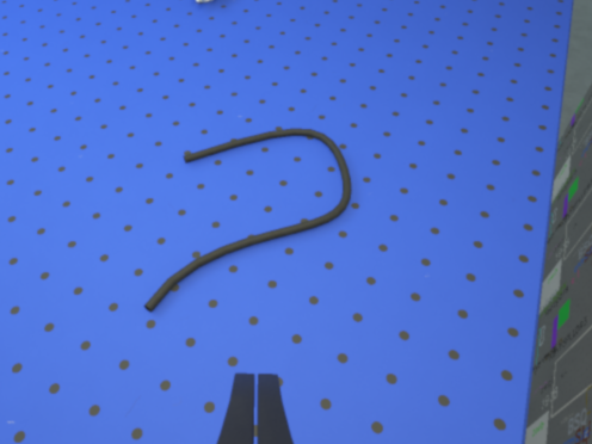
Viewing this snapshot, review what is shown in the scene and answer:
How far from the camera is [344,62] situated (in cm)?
46.7

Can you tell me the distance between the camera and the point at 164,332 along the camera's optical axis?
0.291 metres

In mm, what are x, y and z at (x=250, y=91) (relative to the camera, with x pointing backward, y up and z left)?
(-437, 117, 41)

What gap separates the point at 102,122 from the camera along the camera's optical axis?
40.7cm

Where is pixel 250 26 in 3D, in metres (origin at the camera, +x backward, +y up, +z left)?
(-0.506, 0.204, 0.048)

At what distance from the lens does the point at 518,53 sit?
48.1cm

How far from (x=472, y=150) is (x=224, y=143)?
19.0cm

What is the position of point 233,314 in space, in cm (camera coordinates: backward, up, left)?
(-30.0, -5.5, 3.8)

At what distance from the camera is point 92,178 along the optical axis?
1.200 ft

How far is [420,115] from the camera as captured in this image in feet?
1.381

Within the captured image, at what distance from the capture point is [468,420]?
0.884 ft

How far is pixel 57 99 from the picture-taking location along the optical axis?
425 mm

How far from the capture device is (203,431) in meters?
0.258
